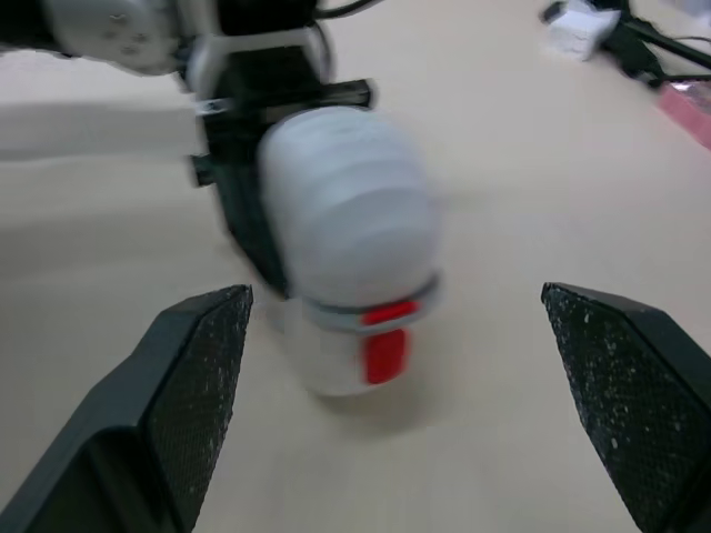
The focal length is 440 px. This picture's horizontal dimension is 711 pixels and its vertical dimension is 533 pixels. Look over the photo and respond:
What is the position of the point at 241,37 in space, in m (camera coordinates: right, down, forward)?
(-0.044, -0.088, 0.164)

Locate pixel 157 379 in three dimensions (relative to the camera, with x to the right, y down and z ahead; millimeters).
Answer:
(-28, 16, 61)

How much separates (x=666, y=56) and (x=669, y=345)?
0.457 meters

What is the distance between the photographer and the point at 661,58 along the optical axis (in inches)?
15.59

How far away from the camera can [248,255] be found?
0.494ft

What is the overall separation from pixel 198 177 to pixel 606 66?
15.55 inches

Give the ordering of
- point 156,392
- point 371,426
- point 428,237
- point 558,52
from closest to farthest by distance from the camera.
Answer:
1. point 156,392
2. point 428,237
3. point 371,426
4. point 558,52

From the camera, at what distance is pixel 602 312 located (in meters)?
0.079

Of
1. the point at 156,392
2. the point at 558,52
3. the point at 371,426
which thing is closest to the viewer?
the point at 156,392

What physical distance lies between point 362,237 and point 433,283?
0.034 meters

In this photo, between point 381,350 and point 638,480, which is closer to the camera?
point 638,480

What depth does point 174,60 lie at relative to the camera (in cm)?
24.1

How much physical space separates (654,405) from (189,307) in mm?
78

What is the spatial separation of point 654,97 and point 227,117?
0.378 metres

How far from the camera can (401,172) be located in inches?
4.78

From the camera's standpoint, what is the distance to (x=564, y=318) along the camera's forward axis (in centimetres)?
9.4

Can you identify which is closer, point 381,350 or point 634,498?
point 634,498

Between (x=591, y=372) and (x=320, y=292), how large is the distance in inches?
2.83

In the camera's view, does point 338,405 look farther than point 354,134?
Yes

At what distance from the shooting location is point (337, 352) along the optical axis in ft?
0.471

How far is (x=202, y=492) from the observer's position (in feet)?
0.237

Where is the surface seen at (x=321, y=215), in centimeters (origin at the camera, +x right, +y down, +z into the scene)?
(-1.0, -1.4, 11.6)

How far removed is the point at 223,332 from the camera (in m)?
0.083
